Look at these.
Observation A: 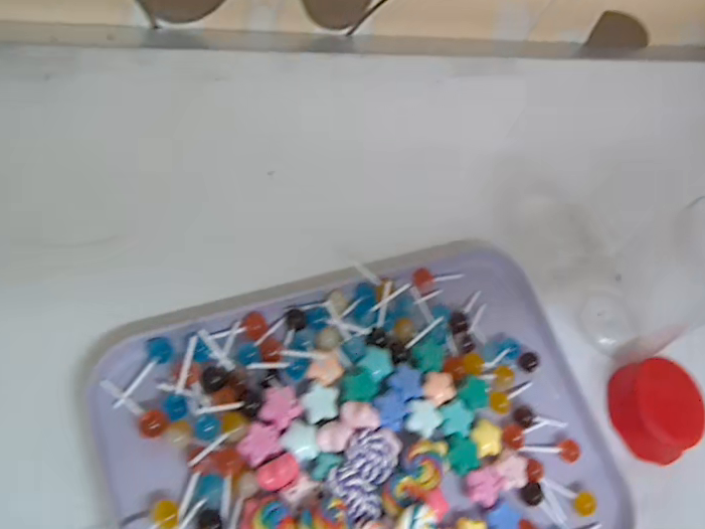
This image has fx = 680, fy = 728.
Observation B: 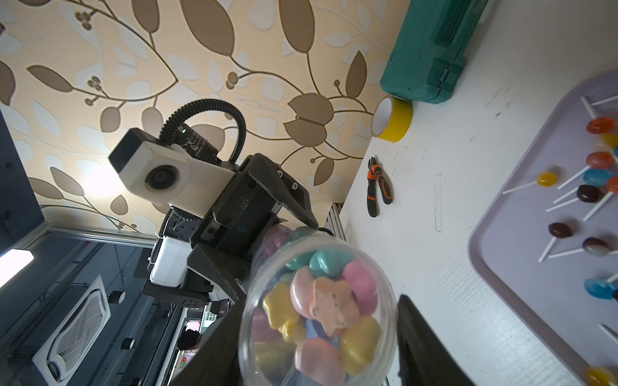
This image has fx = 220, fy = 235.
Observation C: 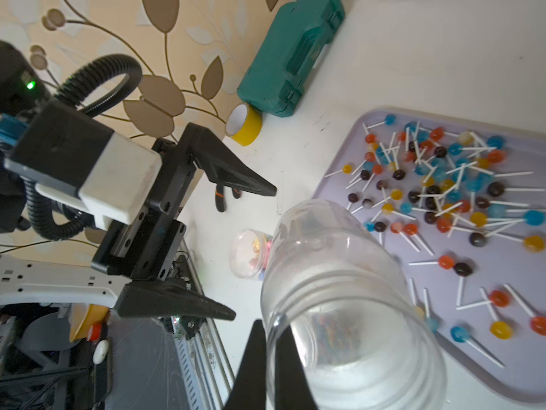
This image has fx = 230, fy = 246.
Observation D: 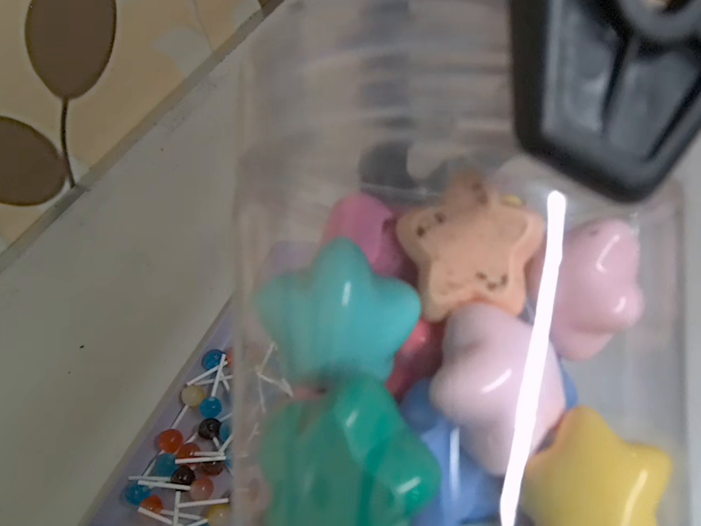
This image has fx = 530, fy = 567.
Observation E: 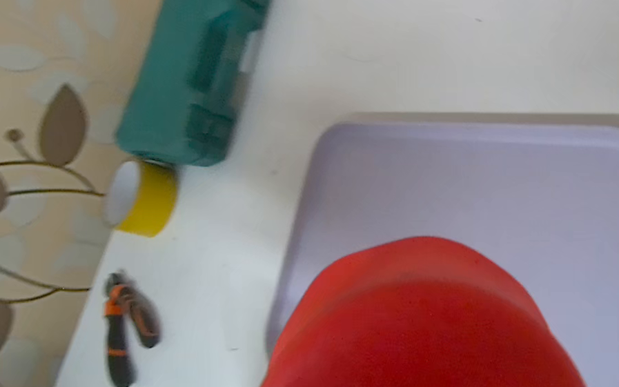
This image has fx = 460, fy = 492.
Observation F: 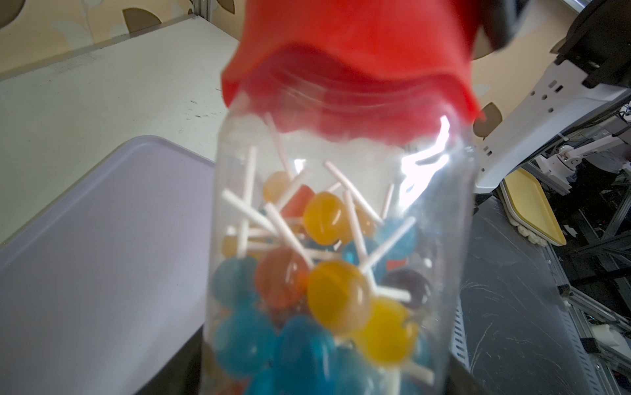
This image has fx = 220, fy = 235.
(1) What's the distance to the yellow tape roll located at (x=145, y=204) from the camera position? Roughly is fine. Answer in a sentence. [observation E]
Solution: The depth of the yellow tape roll located at (x=145, y=204) is 630 mm.
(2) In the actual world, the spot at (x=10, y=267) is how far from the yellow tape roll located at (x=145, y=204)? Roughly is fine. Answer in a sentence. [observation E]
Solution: The spot at (x=10, y=267) and the yellow tape roll located at (x=145, y=204) are 254 mm apart.
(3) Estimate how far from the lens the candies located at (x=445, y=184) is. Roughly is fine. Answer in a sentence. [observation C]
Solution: Looking through the camera, the candies located at (x=445, y=184) are about 282 mm away.
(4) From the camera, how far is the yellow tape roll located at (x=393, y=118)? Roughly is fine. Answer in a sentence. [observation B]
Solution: The depth of the yellow tape roll located at (x=393, y=118) is 452 mm.
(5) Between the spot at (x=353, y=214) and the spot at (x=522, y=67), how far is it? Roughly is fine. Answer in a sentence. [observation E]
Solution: The direct distance between the spot at (x=522, y=67) and the spot at (x=353, y=214) works out to 186 mm.
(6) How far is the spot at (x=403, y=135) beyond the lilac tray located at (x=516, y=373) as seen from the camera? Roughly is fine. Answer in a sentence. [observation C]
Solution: With the lilac tray located at (x=516, y=373) set to zero depth, the spot at (x=403, y=135) sits at 116 mm.
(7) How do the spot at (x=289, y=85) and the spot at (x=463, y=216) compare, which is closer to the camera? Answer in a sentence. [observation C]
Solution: Looking at the spot at (x=289, y=85) and the spot at (x=463, y=216), the camera sits closer to the spot at (x=463, y=216).
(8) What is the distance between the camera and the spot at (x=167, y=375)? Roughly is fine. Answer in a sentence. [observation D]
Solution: The spot at (x=167, y=375) has a depth from the camera of 426 mm.
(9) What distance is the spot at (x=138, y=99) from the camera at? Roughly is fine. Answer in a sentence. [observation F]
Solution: The distance between the camera and the spot at (x=138, y=99) comes out to 395 mm.
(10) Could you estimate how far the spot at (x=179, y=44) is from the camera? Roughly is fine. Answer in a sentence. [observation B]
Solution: Along the camera's viewing axis, the spot at (x=179, y=44) is 524 mm out.
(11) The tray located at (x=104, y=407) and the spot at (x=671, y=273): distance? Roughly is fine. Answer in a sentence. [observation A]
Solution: The spot at (x=671, y=273) lies at a distance from the tray located at (x=104, y=407) of about 354 mm.
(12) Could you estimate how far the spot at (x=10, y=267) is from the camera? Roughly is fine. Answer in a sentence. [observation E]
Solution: Seen from the camera, the spot at (x=10, y=267) lies at a depth of 751 mm.
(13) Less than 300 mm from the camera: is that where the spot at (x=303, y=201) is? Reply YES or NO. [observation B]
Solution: YES
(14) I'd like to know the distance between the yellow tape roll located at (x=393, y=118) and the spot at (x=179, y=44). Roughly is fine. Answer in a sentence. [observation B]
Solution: The distance from the yellow tape roll located at (x=393, y=118) to the spot at (x=179, y=44) is 534 mm.
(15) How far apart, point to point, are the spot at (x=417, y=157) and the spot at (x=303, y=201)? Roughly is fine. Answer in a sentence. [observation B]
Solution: The 3D distance between the spot at (x=417, y=157) and the spot at (x=303, y=201) comes to 311 mm.
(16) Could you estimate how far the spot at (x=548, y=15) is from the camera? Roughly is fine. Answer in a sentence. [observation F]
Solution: The spot at (x=548, y=15) appears at a camera distance of 474 mm.
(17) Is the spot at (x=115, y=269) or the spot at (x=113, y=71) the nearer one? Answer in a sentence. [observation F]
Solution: The nearer to the camera, of the spot at (x=115, y=269) and the spot at (x=113, y=71), is the spot at (x=115, y=269).
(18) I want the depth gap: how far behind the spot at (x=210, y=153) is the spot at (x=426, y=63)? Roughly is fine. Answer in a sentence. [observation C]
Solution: Relative to the spot at (x=210, y=153), the spot at (x=426, y=63) is further back by 139 mm.
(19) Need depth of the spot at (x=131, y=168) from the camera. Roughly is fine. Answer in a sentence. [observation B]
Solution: The spot at (x=131, y=168) appears at a camera distance of 155 mm.
